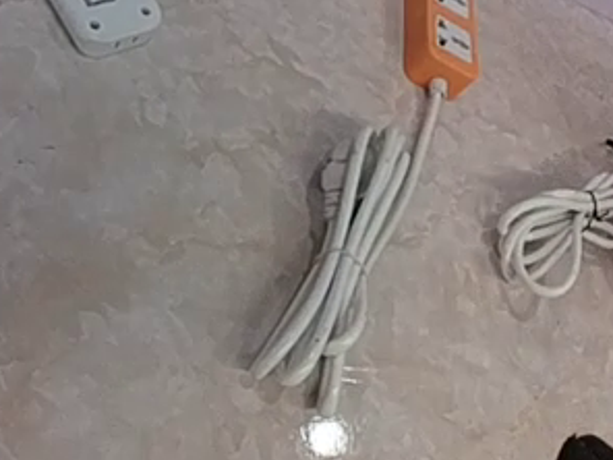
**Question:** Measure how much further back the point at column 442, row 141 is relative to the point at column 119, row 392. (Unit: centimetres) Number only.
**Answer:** 19.6

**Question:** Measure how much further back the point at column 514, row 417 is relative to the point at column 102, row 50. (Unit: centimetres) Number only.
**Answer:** 6.3

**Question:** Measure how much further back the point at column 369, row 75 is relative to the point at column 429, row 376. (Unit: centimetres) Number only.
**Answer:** 8.2

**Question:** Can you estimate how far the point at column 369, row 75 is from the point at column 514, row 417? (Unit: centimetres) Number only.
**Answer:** 25.2

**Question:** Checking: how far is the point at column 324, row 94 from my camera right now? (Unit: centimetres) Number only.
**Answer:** 47.4

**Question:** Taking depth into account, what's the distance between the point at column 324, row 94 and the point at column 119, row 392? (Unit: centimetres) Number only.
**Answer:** 24.3

